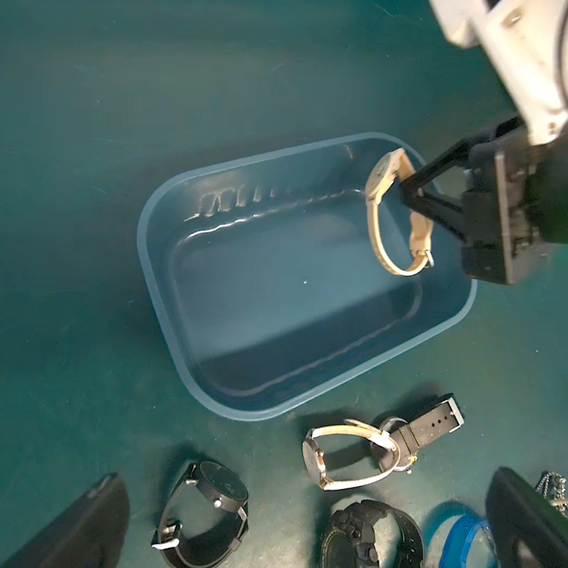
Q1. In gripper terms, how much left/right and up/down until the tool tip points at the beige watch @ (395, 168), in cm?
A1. 5.7cm right, then 3.2cm up

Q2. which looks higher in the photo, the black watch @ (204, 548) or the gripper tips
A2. the gripper tips

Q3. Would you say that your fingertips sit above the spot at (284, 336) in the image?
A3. no

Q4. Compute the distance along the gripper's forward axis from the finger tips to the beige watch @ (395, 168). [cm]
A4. 17.8cm

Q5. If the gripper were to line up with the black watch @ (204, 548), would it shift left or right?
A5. left

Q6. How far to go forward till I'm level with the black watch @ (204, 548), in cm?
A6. 6.8cm

